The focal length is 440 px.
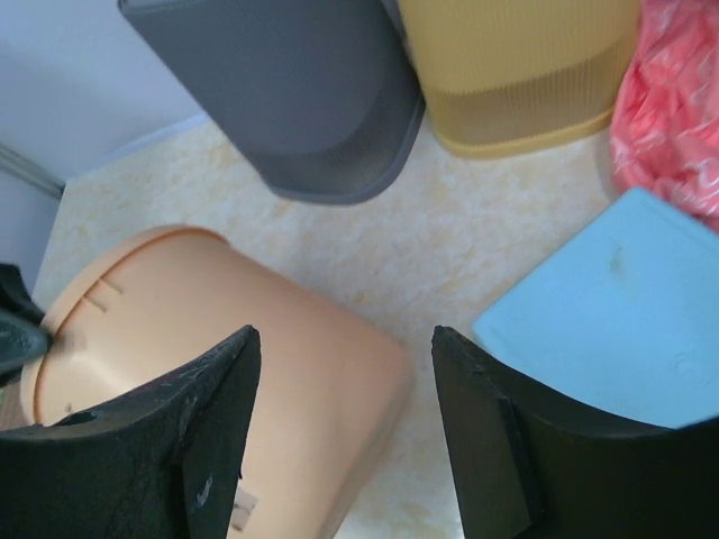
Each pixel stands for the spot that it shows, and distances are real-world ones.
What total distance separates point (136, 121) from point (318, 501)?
2.702ft

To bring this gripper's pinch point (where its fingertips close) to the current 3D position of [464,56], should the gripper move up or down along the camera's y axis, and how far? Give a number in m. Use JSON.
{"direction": "up", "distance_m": 0.234}

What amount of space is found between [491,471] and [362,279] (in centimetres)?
46.1

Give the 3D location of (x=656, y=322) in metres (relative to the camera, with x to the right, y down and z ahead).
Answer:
(0.224, 0.037, 0.328)

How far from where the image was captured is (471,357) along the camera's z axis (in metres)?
0.11

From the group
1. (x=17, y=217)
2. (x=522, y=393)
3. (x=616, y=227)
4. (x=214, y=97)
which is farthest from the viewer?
(x=17, y=217)

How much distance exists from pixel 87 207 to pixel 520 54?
2.766 feet

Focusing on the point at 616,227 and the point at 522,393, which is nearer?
the point at 522,393

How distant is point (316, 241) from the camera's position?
60.2 cm

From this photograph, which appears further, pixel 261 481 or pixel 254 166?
pixel 254 166

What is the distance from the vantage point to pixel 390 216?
22.40 inches

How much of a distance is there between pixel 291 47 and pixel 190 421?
1.360 ft

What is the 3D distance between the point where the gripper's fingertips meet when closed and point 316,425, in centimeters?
17.0

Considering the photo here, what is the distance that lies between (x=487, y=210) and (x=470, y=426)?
17.48 inches

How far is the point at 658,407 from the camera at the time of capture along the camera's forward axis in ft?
1.01

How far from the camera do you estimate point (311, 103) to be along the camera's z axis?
1.544 feet

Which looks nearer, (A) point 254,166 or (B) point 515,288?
(B) point 515,288

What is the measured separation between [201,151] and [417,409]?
60.3cm

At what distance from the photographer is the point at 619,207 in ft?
1.22

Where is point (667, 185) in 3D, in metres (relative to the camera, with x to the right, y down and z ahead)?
(0.267, -0.076, 0.377)

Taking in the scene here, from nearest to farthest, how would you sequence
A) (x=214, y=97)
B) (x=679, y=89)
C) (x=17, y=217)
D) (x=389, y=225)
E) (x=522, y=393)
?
(x=522, y=393)
(x=679, y=89)
(x=214, y=97)
(x=389, y=225)
(x=17, y=217)

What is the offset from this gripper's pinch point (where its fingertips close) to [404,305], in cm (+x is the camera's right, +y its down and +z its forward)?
(5.6, 1.8, 36.2)

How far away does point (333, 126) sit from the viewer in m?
0.50

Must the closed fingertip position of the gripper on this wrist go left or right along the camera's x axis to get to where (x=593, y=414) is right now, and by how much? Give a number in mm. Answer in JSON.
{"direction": "right", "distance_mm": 44}

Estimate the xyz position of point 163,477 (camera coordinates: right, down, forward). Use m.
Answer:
(-0.033, 0.034, 0.072)

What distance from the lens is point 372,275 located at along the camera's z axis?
54.5cm

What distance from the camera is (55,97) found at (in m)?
0.79
